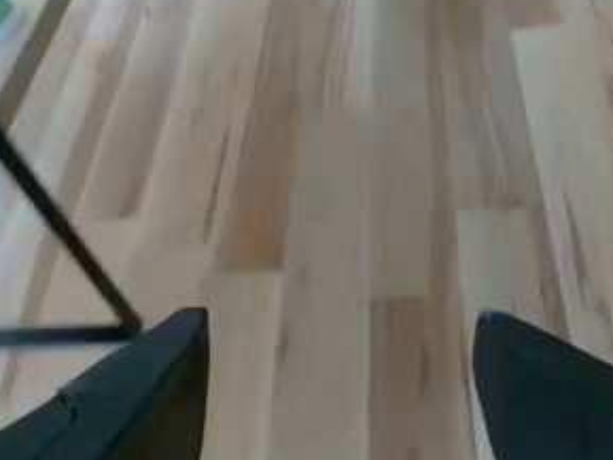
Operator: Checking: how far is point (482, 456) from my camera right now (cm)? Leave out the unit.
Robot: 27.3
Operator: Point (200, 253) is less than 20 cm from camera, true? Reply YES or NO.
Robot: NO
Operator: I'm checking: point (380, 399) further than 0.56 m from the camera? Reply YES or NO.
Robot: NO
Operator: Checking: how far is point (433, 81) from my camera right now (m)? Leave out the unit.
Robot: 0.411
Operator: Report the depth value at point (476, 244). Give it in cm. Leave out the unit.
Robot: 33.4
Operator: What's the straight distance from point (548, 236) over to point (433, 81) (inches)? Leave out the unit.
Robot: 5.1
